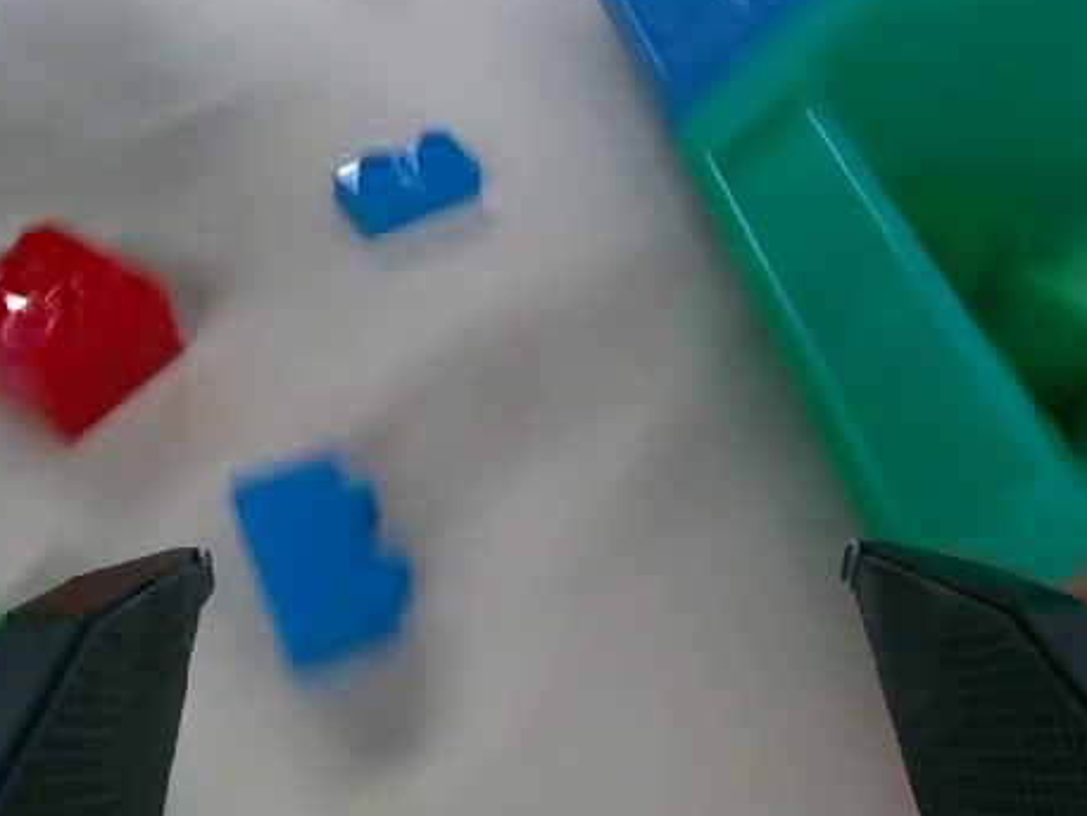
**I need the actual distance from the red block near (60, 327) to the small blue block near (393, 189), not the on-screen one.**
~8.0 cm

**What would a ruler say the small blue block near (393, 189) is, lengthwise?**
~3.2 cm

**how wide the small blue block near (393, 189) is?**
~1.7 cm

